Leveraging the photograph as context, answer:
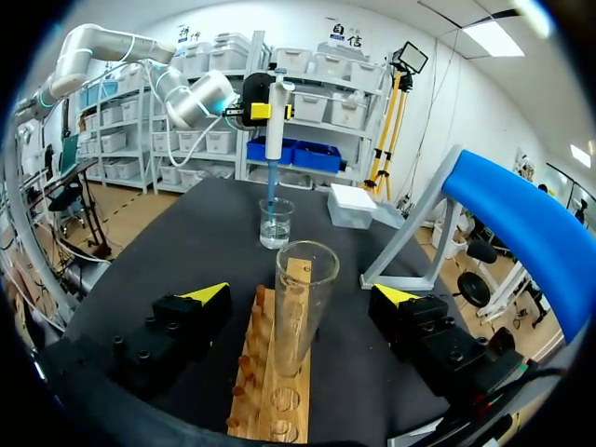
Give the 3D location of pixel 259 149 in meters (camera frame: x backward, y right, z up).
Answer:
(-1.608, -0.371, 0.592)

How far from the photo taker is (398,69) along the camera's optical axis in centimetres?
109.2

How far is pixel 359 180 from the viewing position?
5.917ft

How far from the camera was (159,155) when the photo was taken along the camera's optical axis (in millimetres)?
1694

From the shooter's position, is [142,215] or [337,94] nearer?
[337,94]

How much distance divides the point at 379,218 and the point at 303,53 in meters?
1.557

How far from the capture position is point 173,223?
1.264 feet

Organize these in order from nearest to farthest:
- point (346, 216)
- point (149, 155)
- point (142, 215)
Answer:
point (346, 216)
point (142, 215)
point (149, 155)

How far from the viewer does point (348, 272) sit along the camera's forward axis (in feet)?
1.151

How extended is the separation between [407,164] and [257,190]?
87.51 inches

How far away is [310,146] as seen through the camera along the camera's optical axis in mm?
2064

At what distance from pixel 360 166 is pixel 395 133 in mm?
532

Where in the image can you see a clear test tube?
(304,303)

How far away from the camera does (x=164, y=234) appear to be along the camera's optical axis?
0.348 m

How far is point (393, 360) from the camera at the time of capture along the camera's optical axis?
0.196 metres

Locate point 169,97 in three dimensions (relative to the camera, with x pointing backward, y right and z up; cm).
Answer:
(-35.5, -34.7, 31.6)

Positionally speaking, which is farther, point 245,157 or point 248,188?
point 245,157

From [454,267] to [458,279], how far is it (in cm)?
90.1
